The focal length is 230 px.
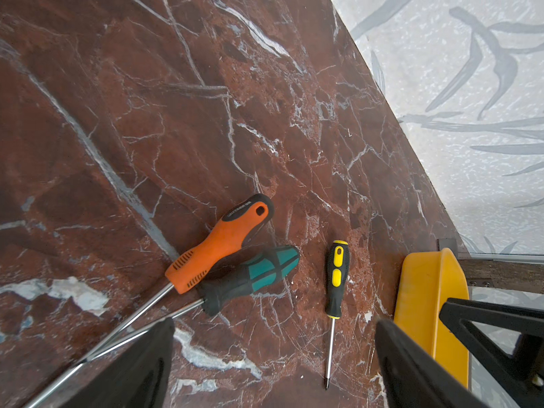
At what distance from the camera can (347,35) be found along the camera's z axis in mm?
383

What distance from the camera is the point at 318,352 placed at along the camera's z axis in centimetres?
26.0

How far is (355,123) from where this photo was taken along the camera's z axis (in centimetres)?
36.9

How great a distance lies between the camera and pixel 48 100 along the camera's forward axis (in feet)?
0.46

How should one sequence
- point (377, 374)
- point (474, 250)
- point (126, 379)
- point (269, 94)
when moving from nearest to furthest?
point (126, 379), point (269, 94), point (377, 374), point (474, 250)

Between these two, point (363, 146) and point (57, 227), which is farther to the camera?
point (363, 146)

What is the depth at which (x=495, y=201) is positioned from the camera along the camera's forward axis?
0.59 meters

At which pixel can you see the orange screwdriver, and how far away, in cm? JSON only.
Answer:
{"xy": [219, 244], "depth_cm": 17.5}

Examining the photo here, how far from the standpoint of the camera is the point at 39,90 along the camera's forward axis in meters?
0.14

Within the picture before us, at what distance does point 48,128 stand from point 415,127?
60.7 cm

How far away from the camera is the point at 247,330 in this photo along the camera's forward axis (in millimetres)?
207

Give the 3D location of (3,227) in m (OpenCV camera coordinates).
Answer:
(-0.143, 0.012, 0.122)

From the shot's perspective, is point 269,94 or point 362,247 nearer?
point 269,94

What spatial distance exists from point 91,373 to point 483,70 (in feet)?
2.04

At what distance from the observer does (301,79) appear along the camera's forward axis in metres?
0.29

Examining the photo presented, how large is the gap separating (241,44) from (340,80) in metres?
0.18

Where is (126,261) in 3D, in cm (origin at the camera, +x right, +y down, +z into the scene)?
(-9.9, 3.7, 15.5)

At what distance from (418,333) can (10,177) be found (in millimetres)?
451
